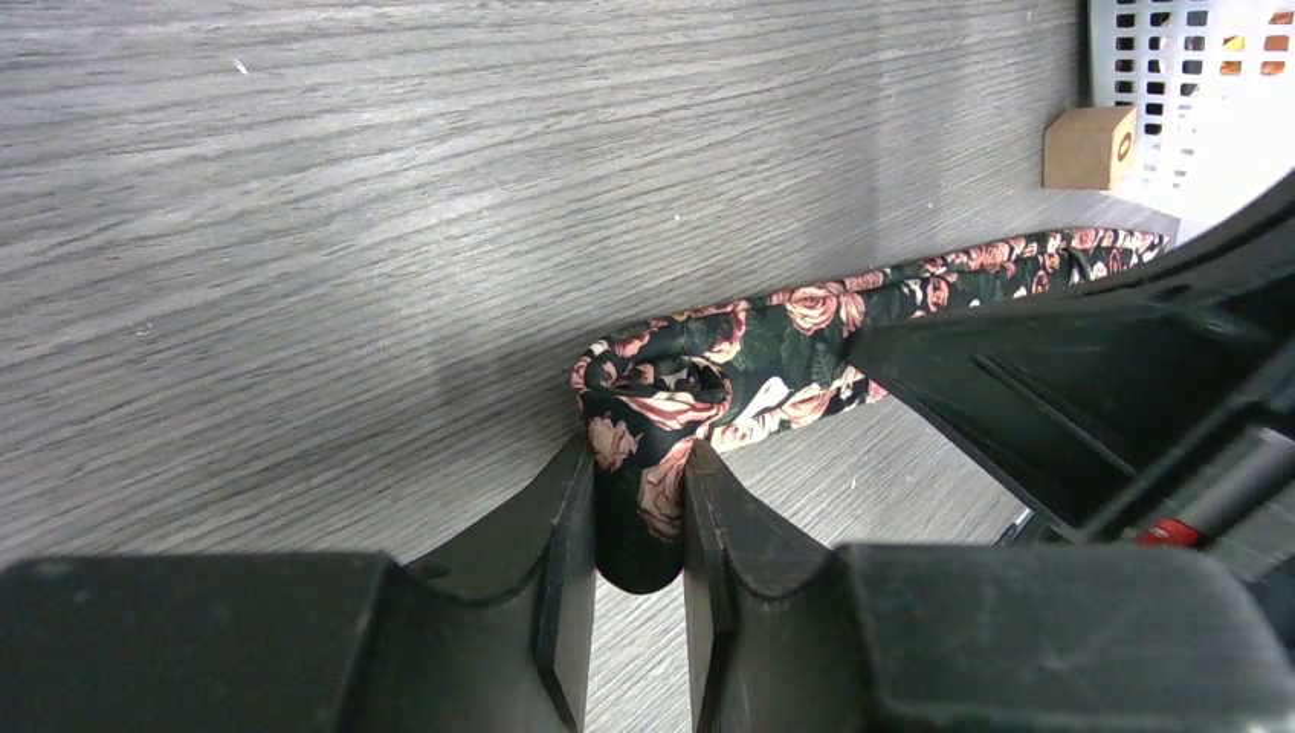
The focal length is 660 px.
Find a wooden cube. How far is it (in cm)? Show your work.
Position in the image: (1091, 138)
Opposite edges: (1090, 109), (1090, 188)
Span in pixels = 188 - 109 = 79 px
True span ≈ 3.8 cm
Distance = focal length × true span / span in pixels = 660 × 3.8 / 79 = 31.7 cm
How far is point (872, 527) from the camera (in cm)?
28.3
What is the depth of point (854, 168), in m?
0.215
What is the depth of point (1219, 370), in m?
0.153
